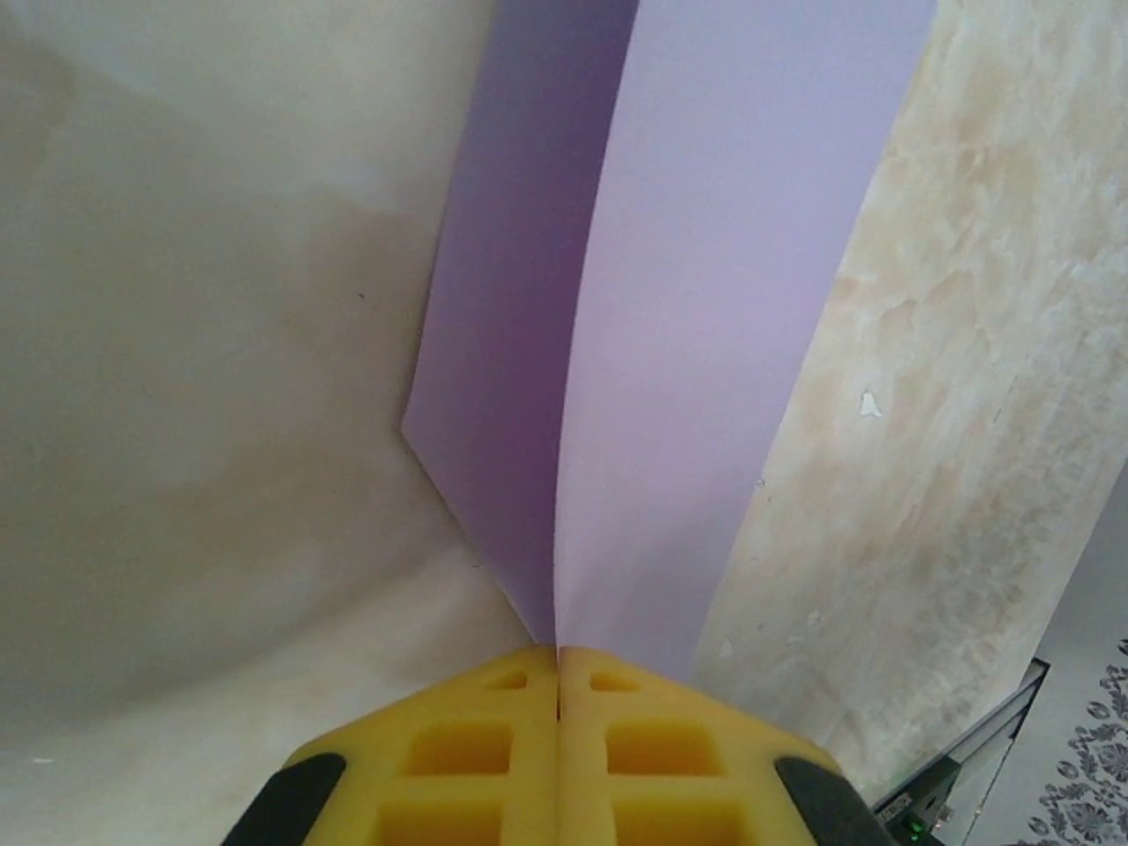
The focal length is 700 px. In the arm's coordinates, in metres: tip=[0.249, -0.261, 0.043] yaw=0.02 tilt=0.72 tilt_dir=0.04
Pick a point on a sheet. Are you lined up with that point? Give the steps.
Sheet: at (705, 300)
Going straight down, the gripper lands at: (438, 578)
Offset right in the picture ≈ 0.055 m
Offset up in the picture ≈ 0.038 m
Picture right, in the arm's axes = (cos(yaw), sin(yaw)) = (cos(0.02), sin(0.02)) = (1.000, 0.020)
Picture up, in the arm's axes = (-sin(yaw), cos(yaw)) = (-0.020, 1.000)
Move = offset right × picture right + offset up × picture up = 0.055 × (1.000, 0.020) + 0.038 × (-0.020, 1.000) = (0.054, 0.039) m
Goal = tip + move = (0.249, -0.261) + (0.054, 0.039) = (0.303, -0.222) m
Length of the move = √(0.054² + 0.039²) = 0.067 m
Lined up (within 0.02 m)? 0.067 ≥ 0.02, so no
